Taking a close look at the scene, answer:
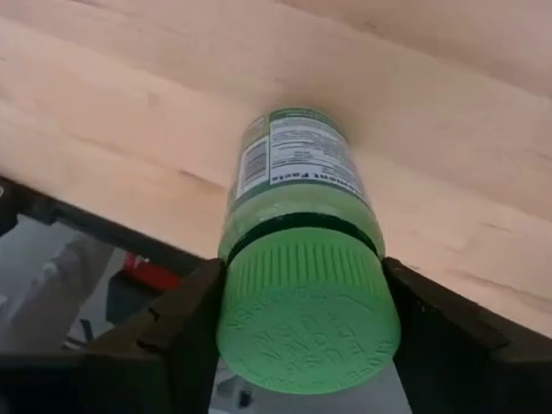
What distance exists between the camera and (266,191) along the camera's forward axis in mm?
104

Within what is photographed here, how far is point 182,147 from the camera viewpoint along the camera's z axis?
0.643ft

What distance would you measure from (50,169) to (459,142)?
0.229m

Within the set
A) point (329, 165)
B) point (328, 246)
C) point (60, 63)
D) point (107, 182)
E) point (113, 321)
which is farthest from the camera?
point (113, 321)

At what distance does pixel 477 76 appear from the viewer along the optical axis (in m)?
0.145

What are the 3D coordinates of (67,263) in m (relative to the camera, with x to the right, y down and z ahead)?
(-0.518, 0.141, 0.909)

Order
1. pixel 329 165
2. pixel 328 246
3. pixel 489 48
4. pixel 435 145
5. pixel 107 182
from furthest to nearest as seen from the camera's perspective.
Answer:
1. pixel 107 182
2. pixel 435 145
3. pixel 489 48
4. pixel 329 165
5. pixel 328 246

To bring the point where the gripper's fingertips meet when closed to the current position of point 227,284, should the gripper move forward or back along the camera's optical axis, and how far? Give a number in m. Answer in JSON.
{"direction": "back", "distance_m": 0.020}

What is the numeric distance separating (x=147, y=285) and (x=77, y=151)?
92.0 centimetres

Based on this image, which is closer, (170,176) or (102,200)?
(170,176)

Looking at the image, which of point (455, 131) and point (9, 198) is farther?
point (9, 198)

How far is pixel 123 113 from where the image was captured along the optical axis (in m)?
0.194

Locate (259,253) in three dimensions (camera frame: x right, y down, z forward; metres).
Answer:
(-0.004, 0.011, 0.086)

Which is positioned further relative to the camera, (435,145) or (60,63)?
(60,63)

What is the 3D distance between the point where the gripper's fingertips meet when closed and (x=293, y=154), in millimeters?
37

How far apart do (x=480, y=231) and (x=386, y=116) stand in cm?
7.4

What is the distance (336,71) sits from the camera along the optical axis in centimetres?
15.7

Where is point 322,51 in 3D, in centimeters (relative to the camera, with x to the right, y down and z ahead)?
(1.9, -6.4, 15.4)

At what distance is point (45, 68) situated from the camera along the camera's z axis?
19.0cm

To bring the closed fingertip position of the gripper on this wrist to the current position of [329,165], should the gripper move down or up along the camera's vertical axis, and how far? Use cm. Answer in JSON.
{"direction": "up", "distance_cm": 3.2}

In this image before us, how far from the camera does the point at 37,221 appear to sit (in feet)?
0.808

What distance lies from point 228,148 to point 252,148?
0.057 m

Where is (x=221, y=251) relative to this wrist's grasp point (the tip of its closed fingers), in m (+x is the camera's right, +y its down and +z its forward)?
(-0.024, -0.007, -0.005)

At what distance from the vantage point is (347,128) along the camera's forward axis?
16.9cm

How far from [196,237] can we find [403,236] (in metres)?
0.120

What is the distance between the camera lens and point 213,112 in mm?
181

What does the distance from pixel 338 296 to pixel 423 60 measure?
11.2cm
